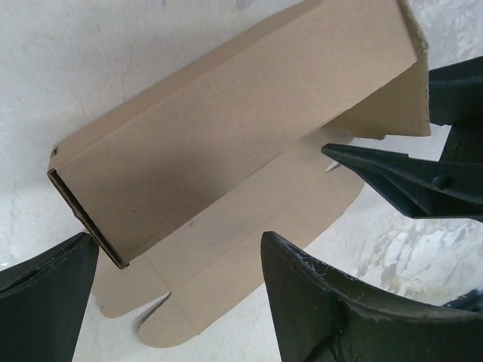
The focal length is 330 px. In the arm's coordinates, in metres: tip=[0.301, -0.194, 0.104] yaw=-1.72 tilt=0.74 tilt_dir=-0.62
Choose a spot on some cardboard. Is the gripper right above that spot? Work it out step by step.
Cardboard: pixel (191, 173)
Where the gripper would land: (135, 197)
Gap right in the image ≈ 0.003 m
Gap up in the image ≈ 0.031 m
Image right, in the arm's axes = (cos(yaw), sin(yaw)) = (cos(-1.72), sin(-1.72)) = (-0.149, -0.989)
Image up, in the arm's axes = (-sin(yaw), cos(yaw)) = (0.989, -0.149)
Move = gap right * image right + gap up * image up = 0.003 * (-0.149, -0.989) + 0.031 * (0.989, -0.149) = (0.030, -0.008) m
Goal = tip + move = (0.301, -0.194) + (0.030, -0.008) = (0.331, -0.202) m
Length of the move = sqrt(0.030^2 + (-0.008)^2) = 0.031 m
Lined up (within 0.02 m)? 0.031 >= 0.02, so no
